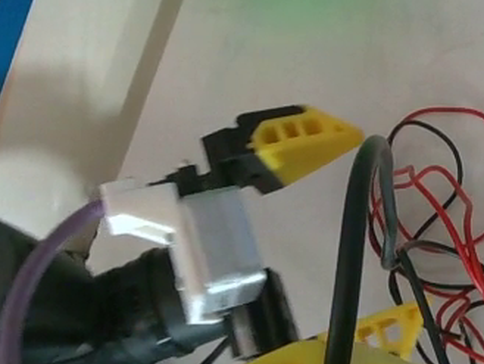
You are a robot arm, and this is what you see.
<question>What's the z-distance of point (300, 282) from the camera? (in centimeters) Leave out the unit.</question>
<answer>47.2</answer>
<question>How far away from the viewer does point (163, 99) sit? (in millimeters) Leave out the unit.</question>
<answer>669</answer>
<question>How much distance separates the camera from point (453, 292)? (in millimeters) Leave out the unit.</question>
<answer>369</answer>
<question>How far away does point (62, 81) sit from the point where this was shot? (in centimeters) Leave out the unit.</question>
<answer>71.0</answer>
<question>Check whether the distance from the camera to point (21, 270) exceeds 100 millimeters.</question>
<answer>Yes.</answer>
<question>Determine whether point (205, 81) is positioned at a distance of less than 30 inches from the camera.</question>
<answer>Yes.</answer>
